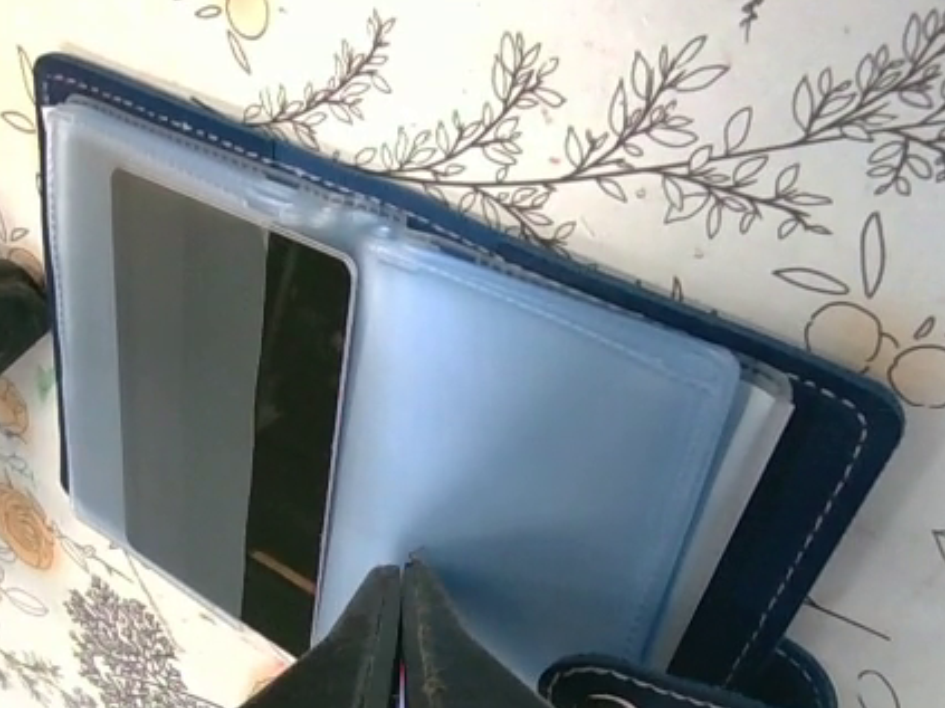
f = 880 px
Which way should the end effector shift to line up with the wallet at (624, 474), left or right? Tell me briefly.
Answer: Looks like right.
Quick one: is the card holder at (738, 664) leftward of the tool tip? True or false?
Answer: False.
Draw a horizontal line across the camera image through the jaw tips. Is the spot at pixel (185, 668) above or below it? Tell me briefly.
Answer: The spot at pixel (185, 668) appears below the jaw tips in the camera image.
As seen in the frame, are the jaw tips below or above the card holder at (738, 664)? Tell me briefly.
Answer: In the frame, the jaw tips are above the card holder at (738, 664).
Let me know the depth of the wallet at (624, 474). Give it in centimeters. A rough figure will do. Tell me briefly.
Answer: 12 cm from the camera.
